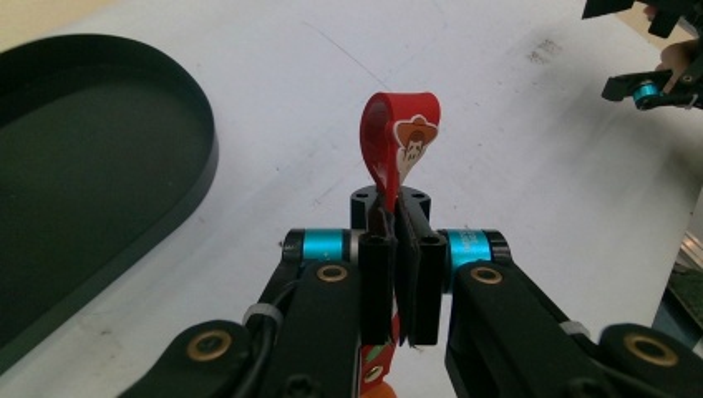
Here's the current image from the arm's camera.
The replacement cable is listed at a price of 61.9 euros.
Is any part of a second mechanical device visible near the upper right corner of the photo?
Yes, it is.
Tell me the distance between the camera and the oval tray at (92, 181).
Approximately 239 mm.
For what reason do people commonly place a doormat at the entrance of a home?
A doormat allows people to wipe dirt and moisture from their shoes before entering.
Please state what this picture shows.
The picture shows a black robotic gripper holding a looped red strap above a pale work surface.
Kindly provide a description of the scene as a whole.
A dark gripper with bright blue cylindrical parts extends over a whitish, slightly marked surface, with a red item between its jaws. A dark tray with a rounded end lies on the left, and part of another mechanical device appears at the upper right.
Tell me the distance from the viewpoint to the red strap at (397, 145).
That's 94 mm.
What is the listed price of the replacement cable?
61.9 euros
